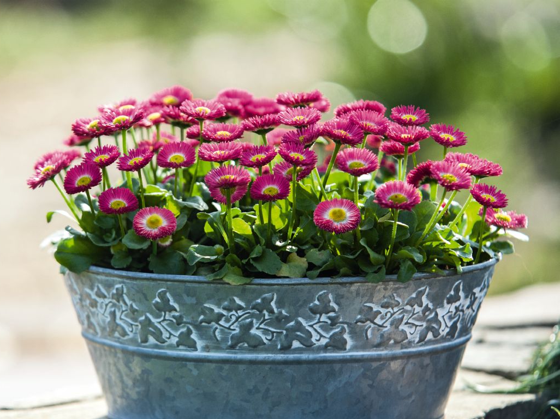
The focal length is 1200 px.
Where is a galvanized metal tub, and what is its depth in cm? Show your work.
Pixel: (275, 351)
Edge pixels: (90, 351), (464, 347)
Size in the image = √((464 - 90)² + (351 - 347)²) = 374 px
Real size ≈ 27.4 cm
Depth = focal length · real size / size in the image = 1200 · 27.4 / 374 = 87.9 cm
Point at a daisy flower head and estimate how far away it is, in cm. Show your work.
Pixel: (337, 216)
Edge pixels: (313, 214), (360, 216)
Size in the image = √((360 - 313)² + (216 - 214)²) = 47 px
Real size ≈ 3.3 cm
Depth = focal length · real size / size in the image = 1200 · 3.3 / 47 = 84.3 cm
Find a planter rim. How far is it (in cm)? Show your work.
Pixel: (284, 281)
Edge pixels: (85, 271), (499, 259)
Size in the image = √((499 - 85)² + (271 - 259)²) = 414 px
Real size ≈ 29.7 cm
Depth = focal length · real size / size in the image = 1200 · 29.7 / 414 = 86.1 cm
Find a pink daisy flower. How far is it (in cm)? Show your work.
Pixel: (359, 106)
Edge pixels: (334, 109), (384, 105)
Size in the image = √((384 - 334)² + (109 - 105)²) = 50 px
Real size ≈ 3.9 cm
Depth = focal length · real size / size in the image = 1200 · 3.9 / 50 = 93.6 cm
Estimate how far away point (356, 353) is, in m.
0.864
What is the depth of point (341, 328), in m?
0.858
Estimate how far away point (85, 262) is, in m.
0.904
